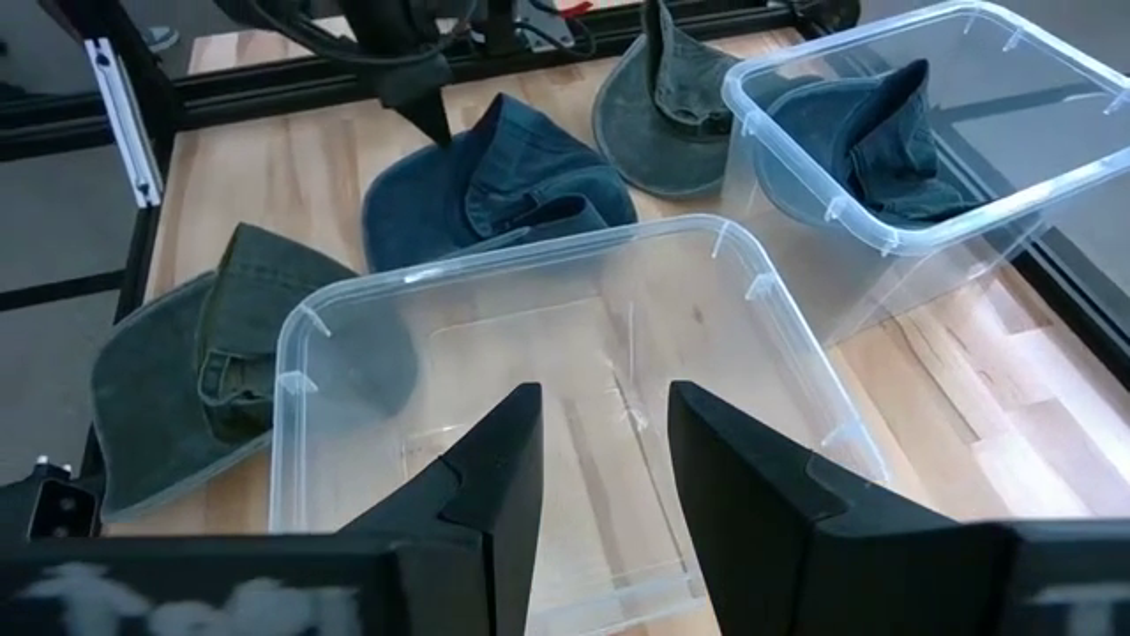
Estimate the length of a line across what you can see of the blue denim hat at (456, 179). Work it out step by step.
True span ≈ 21.5 cm
Edge pixels: (364, 197), (596, 152)
Span in the image = √((596 − 364)² + (197 − 152)²) = 236 px
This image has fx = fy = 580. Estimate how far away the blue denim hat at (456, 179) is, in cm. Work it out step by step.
Distance from the camera = focal length × true span ÷ span in the image = 580 × 21.5 ÷ 236 = 52.8 cm
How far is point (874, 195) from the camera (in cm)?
48.5
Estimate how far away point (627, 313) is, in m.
0.38
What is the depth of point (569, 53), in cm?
65.1
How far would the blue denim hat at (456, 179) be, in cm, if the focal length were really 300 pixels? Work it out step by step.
Distance from the camera = focal length × true span ÷ span in the image = 300 × 21.5 ÷ 236 = 27.3 cm
